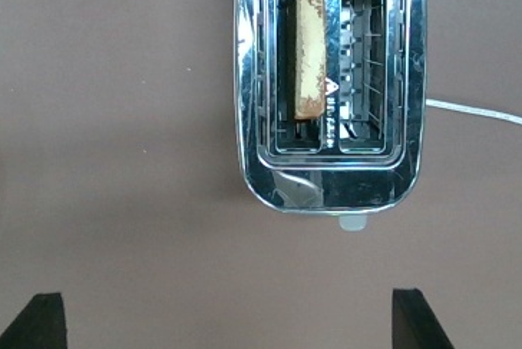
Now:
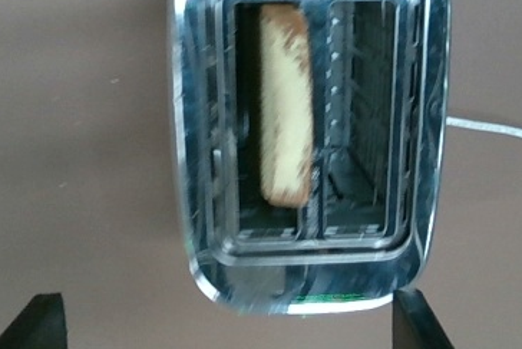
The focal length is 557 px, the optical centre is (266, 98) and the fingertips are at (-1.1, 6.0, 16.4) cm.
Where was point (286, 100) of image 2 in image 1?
[309, 33]
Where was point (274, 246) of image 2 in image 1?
[302, 155]
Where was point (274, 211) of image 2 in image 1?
[303, 134]
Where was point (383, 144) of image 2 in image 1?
[383, 88]
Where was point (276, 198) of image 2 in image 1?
[302, 106]
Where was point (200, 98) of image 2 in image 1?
[253, 44]
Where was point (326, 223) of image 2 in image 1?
[341, 145]
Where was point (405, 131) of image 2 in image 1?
[396, 74]
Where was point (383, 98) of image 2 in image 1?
[382, 54]
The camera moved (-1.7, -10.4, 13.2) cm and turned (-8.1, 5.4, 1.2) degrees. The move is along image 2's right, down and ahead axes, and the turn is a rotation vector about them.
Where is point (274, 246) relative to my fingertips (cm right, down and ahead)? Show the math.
In image 1: (302, 155)
Lens distortion: small
Without the rotation = (302, 155) rotated by (8.1, -5.4, -1.2) degrees = (250, 76)
Parallax in y = 76 - 246 = -170 px
Pixels from centre = 76 - 98 = -22 px
Depth = (focal length · move down - pixels from centre · move ahead) / parallax = (557 · (-10.4) - (-22) · 13.2) / (-170) = (-5792.8 - (-290.4)) / (-170) = -5502.4 / (-170) = 32.4 cm
Right of the camera = (x - centre x) · depth / focal length = (274 - 266) · 32.4 / 557 = 0.5 cm
Down from the camera = (y - centre y) · depth / focal length = (246 - 98) · 32.4 / 557 = 8.6 cm
From the fingertips = (right, down, depth) - fingertips = (0.5, 8.6, 32.4) - (-1.1, 6.0, 16.4) = (1.6, 2.6, 16.0) cm
If I closed now, would that point be between the fingertips? no
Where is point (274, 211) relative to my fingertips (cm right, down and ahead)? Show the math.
In image 1: (303, 134)
Lens distortion: small
Without the rotation = (303, 134) rotated by (8.1, -5.4, -1.2) degrees = (250, 55)
Parallax in y = 55 - 211 = -156 px
Pixels from centre = 55 - 98 = -43 px
Depth = (focal length · move down - pixels from centre · move ahead) / parallax = (557 · (-10.4) - (-43) · 13.2) / (-156) = (-5792.8 - (-567.6)) / (-156) = -5225.2 / (-156) = 33.5 cm
Right of the camera = (x - centre x) · depth / focal length = (274 - 266) · 33.5 / 557 = 0.5 cm
Down from the camera = (y - centre y) · depth / focal length = (211 - 98) · 33.5 / 557 = 6.8 cm
From the fingertips = (right, down, depth) - fingertips = (0.5, 6.8, 33.5) - (-1.1, 6.0, 16.4) = (1.6, 0.8, 17.1) cm
If I closed now, would that point be between the fingertips? no
